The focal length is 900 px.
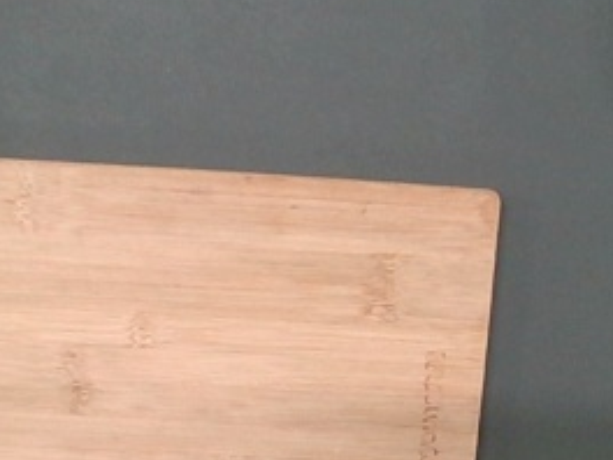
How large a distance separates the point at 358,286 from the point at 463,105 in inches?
4.22

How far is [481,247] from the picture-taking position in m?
0.461

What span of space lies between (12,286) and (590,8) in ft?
1.072

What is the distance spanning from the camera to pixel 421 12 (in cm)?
46.2

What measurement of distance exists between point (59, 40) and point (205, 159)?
9.3 cm

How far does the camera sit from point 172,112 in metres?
0.467

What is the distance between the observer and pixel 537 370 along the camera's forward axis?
1.577ft

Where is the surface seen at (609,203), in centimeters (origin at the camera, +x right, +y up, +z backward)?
(16.0, 1.4, -47.2)

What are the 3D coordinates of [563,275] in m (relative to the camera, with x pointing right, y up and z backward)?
(0.137, -0.024, -0.475)

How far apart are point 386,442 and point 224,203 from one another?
6.01 inches

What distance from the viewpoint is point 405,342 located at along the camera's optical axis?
467 mm

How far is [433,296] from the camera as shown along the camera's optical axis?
46.4cm

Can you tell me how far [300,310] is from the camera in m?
0.465

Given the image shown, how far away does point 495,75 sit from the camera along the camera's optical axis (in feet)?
1.525

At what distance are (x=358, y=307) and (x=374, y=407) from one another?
0.055 metres

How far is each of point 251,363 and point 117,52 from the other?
0.172 meters

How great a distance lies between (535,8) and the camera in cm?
46.1

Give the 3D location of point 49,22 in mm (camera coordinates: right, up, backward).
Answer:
(-127, 103, -462)
